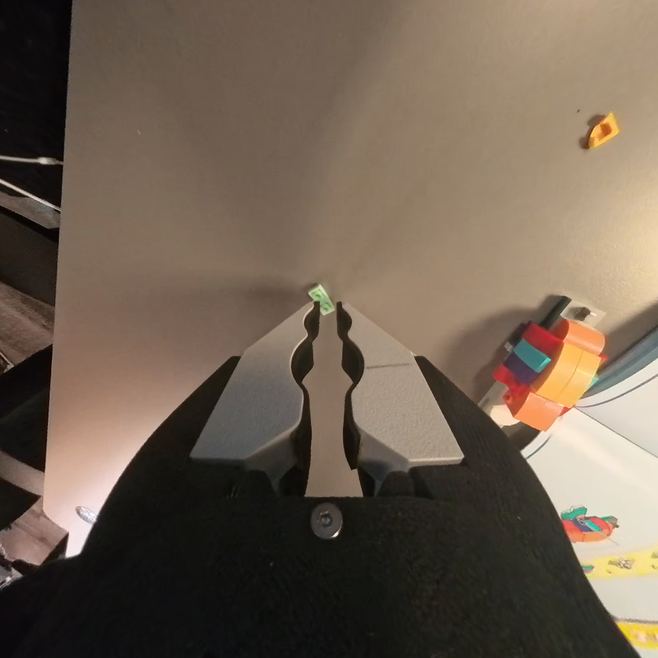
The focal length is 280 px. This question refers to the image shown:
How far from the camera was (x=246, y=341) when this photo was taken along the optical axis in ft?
0.607

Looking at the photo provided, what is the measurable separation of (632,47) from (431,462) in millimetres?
155

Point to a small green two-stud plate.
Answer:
(321, 298)

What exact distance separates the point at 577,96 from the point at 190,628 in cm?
18.3

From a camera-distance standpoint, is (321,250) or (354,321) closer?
(354,321)

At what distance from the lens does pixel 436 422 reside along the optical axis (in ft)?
0.239

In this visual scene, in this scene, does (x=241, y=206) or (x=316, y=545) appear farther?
(x=241, y=206)

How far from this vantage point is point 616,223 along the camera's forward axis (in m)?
0.116

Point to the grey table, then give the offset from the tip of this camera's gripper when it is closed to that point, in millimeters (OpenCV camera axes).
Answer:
[249, 160], offset (-40, -71, -15)

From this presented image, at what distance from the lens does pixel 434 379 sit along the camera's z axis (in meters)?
0.086

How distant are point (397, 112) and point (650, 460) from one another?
22.4 centimetres

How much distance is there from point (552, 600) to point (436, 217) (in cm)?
13.0

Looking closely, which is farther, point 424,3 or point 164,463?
point 424,3

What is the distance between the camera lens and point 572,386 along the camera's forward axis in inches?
4.73

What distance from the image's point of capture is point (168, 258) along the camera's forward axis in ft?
0.565

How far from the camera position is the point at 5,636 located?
8.7 centimetres

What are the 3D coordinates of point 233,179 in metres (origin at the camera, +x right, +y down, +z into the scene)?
(-0.050, -0.078, 0.144)

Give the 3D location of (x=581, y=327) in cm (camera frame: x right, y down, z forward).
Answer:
(11.2, -0.1, 12.2)

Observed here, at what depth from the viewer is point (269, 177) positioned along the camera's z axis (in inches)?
5.50
